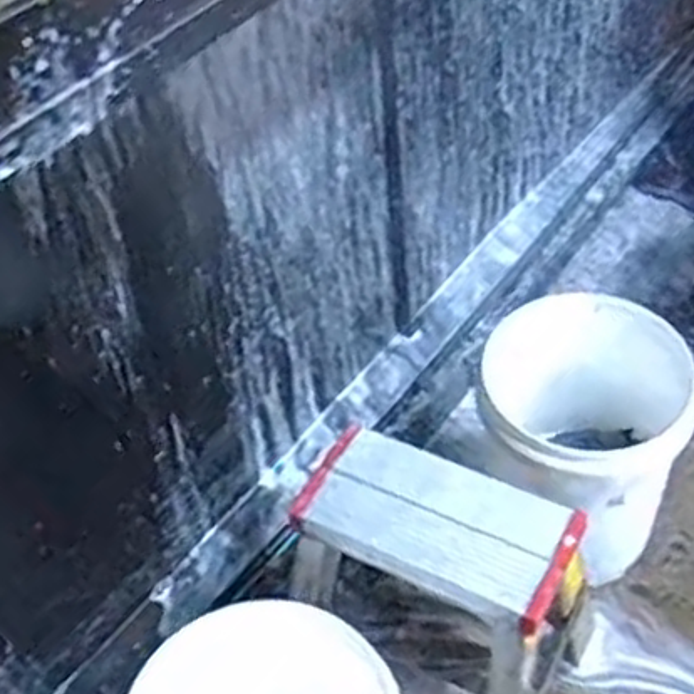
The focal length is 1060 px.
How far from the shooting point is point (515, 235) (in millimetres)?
2040

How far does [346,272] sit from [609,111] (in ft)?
2.796

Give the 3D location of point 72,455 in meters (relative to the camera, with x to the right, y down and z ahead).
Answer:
(-0.341, 0.134, 1.337)

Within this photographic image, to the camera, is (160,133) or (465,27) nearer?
(160,133)

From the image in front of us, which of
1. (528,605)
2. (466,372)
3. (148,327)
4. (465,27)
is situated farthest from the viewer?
(466,372)

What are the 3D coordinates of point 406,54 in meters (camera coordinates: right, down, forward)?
(0.089, -0.434, 1.558)

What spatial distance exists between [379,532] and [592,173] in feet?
3.799

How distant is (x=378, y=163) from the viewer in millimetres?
1614

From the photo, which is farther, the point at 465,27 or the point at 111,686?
the point at 465,27

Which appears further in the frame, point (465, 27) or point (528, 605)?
point (465, 27)

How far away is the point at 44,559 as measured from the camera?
4.422ft

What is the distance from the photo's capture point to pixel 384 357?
1831 mm

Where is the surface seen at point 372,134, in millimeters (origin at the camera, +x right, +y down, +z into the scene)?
(40, -317, 1572)

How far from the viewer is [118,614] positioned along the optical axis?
1.473 metres

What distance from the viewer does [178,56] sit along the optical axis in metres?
1.186

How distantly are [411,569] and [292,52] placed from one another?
661 mm

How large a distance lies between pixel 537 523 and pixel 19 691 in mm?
702

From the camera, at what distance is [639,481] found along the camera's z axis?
139.4 cm

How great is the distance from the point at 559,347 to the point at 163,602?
699 millimetres

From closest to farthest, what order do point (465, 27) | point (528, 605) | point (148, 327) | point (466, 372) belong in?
1. point (528, 605)
2. point (148, 327)
3. point (465, 27)
4. point (466, 372)

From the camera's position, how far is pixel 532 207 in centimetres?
204.8

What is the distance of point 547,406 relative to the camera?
1707mm

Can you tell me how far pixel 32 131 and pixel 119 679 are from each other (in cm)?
112.5
